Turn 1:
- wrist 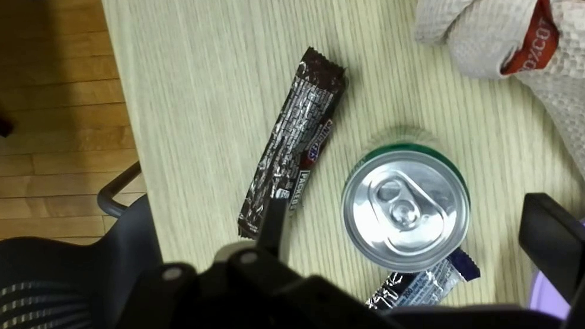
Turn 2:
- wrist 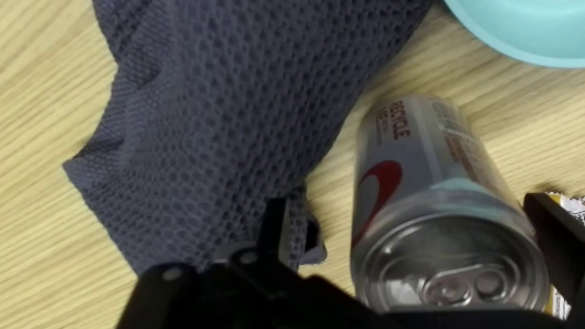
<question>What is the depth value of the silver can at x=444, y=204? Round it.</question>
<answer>12 cm</answer>
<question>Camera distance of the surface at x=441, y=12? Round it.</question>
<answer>18 cm</answer>
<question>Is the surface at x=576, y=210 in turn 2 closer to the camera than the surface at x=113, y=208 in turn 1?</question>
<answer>yes</answer>
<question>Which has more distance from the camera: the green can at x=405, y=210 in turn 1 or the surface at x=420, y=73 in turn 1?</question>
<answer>the surface at x=420, y=73 in turn 1</answer>
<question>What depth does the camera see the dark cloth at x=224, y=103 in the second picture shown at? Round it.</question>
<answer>15 cm</answer>
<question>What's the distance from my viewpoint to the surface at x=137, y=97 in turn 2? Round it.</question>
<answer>19 cm</answer>
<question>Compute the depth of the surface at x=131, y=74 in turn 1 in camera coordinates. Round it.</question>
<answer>31 cm</answer>
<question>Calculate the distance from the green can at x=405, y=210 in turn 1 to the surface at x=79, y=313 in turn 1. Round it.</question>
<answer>56 cm</answer>
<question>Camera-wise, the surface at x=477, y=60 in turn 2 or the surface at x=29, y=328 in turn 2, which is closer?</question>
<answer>the surface at x=477, y=60 in turn 2</answer>
